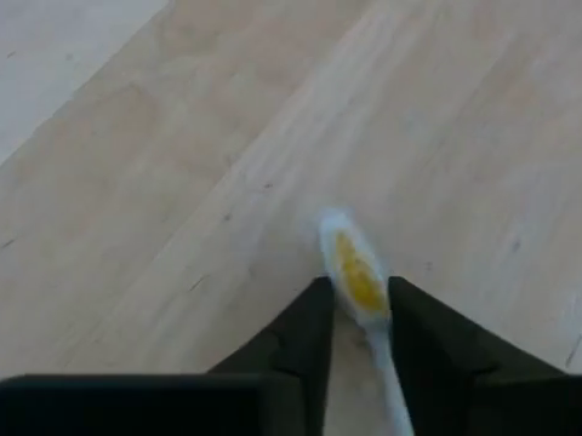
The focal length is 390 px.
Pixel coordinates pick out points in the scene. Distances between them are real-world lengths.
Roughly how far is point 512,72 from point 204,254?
0.393 feet

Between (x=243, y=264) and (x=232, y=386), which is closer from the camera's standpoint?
(x=232, y=386)

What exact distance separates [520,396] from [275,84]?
0.104m

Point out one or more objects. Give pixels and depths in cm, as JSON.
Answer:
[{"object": "toothbrush", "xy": [355, 273], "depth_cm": 10.2}]

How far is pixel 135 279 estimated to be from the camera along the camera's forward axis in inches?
4.18

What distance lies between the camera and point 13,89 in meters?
0.113

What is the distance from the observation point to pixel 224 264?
0.109 metres

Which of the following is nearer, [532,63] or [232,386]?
[232,386]

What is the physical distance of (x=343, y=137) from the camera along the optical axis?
0.120 metres

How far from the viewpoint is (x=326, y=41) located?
12.6 centimetres

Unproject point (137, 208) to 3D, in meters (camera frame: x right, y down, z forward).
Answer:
(-0.041, -0.002, 0.110)

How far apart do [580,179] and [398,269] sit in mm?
74

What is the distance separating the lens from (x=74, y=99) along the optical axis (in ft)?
0.373

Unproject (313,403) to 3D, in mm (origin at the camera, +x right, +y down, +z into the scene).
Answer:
(4, 33, 68)

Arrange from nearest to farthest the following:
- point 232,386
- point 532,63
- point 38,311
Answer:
point 232,386
point 38,311
point 532,63

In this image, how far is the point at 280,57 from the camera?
0.123m

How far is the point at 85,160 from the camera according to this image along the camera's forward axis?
111 millimetres

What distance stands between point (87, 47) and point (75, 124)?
0.024m
